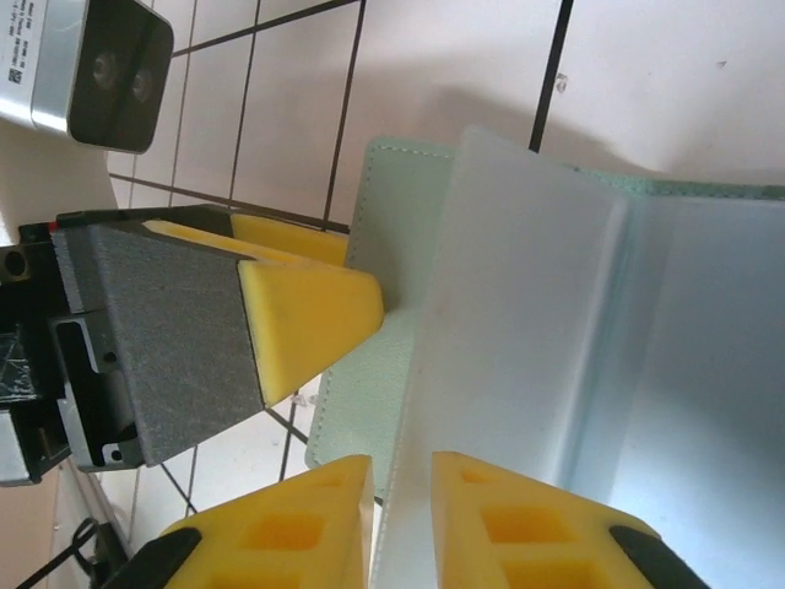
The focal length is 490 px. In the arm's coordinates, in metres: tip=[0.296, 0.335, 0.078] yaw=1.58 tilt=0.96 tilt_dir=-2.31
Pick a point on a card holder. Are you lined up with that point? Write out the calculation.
Card holder: pixel (687, 356)
Going straight down, the gripper lands at: (536, 445)
Gap right in the image ≈ 0.033 m
Gap up in the image ≈ 0.023 m
Image right, in the arm's axes = (cos(yaw), sin(yaw)) = (cos(1.58), sin(1.58)) = (-0.009, 1.000)
Image up, in the arm's axes = (-sin(yaw), cos(yaw)) = (-1.000, -0.009)
Move = gap right × image right + gap up × image up = 0.033 × (-0.009, 1.000) + 0.023 × (-1.000, -0.009) = (-0.023, 0.033) m
Goal = tip + move = (0.296, 0.335) + (-0.023, 0.033) = (0.273, 0.368) m
Distance to move = √((-0.023)² + 0.033²) = 0.040 m
Lined up (within 0.02 m)? 0.040 ≥ 0.02, so no
